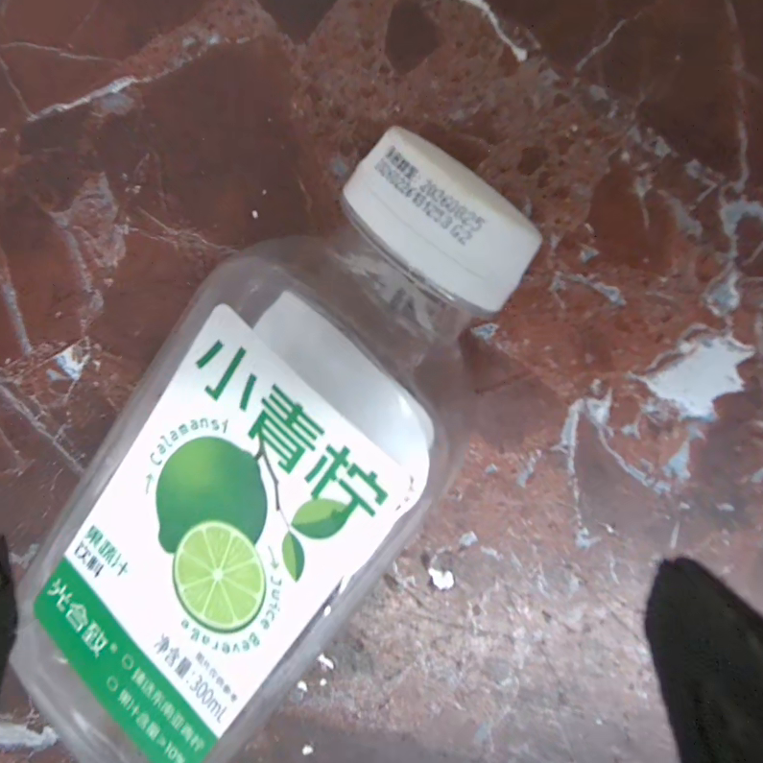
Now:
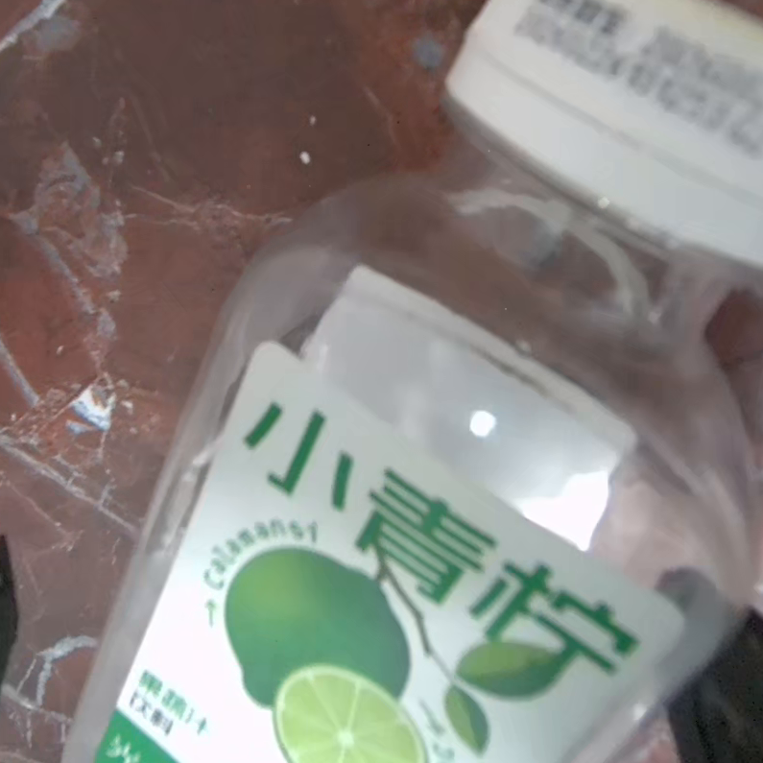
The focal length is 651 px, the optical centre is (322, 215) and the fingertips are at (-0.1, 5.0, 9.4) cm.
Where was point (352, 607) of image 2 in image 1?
[239, 478]
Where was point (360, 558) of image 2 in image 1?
[249, 442]
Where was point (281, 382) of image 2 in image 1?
[225, 328]
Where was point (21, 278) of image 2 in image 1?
[45, 258]
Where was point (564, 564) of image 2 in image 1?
[356, 446]
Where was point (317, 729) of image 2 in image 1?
[200, 569]
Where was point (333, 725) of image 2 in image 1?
[211, 565]
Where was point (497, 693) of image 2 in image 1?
[312, 536]
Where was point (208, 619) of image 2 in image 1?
[146, 488]
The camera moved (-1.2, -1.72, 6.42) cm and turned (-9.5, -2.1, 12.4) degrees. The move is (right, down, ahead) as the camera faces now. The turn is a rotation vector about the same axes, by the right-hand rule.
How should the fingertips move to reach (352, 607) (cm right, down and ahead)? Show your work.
Same point in image 1: (239, 478)
Lens distortion: small
Corrected for the turn = (239, 478) rotated by (9.5, 2.1, -12.4) degrees = (311, 368)
Parallax in y = 368 - 607 = -239 px
Pixels from centre = 368 - 215 = 153 px
Depth = (focal length · move down - pixels from centre · move ahead) / parallax = (651 · (-1.72) - 153 · 6.42) / (-239) = (-1119.72 - 982.26) / (-239) = -2101.98 / (-239) = 8.8 cm
Right of the camera ≈ 0.4 cm
Down from the camera ≈ 4.9 cm
From the fingertips = (right, down, depth) - fingertips = (0.4, 4.9, 8.8) - (-0.1, 5.0, 9.4) = (0.5, -0.1, -0.6) cm
Would the fingertips close on that exact spot? yes
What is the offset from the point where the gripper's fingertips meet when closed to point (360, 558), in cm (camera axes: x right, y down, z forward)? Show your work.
Same point in image 1: (249, 442)
Lens distortion: small
Corrected for the turn = (249, 442) rotated by (9.5, 2.1, -12.4) degrees = (312, 334)
Parallax in y = 334 - 558 = -224 px
Pixels from centre = 334 - 215 = 119 px
Depth = (focal length · move down - pixels from centre · move ahead) / parallax = (651 · (-1.72) - 119 · 6.42) / (-224) = (-1119.72 - 763.98) / (-224) = -1883.7 / (-224) = 8.4 cm
Right of the camera ≈ 0.5 cm
Down from the camera ≈ 4.1 cm
From the fingertips = (right, down, depth) - fingertips = (0.5, 4.1, 8.4) - (-0.1, 5.0, 9.4) = (0.6, -0.9, -1.0) cm
Would the fingertips close on that exact spot? maybe
